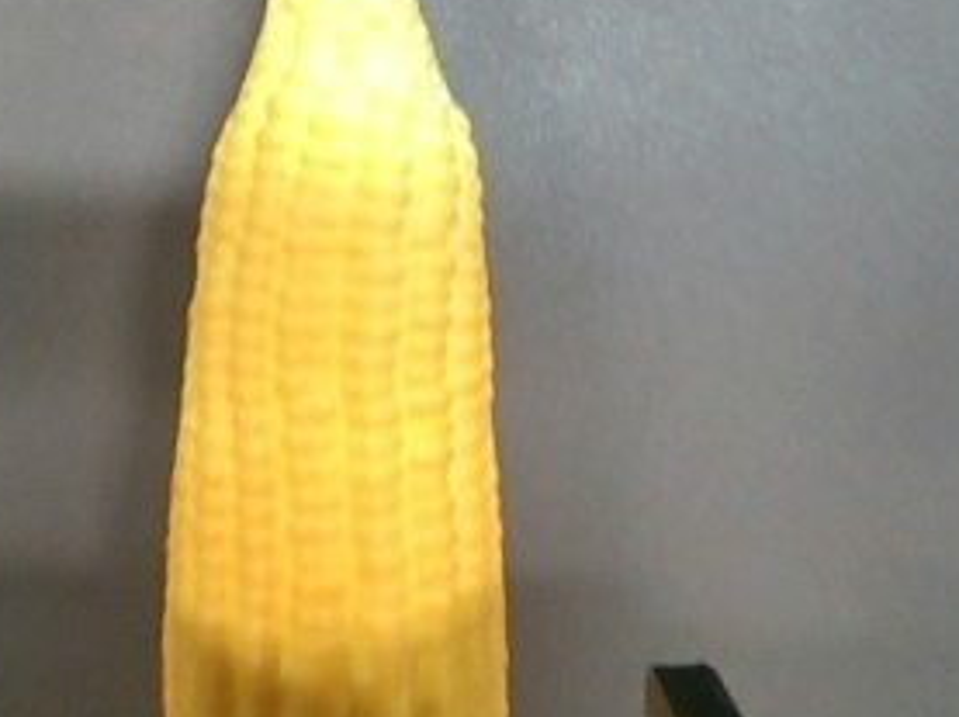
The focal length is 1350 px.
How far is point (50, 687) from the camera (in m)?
0.20
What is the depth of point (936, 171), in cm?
20.3
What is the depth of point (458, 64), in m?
0.20
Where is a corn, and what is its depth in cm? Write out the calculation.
Position in the image: (330, 528)
Opposite edges: (178, 448), (493, 448)
Size in pixels = 493 − 178 = 315 px
Real size ≈ 4.1 cm
Distance = focal length × real size ÷ size in pixels = 1350 × 4.1 ÷ 315 = 17.6 cm
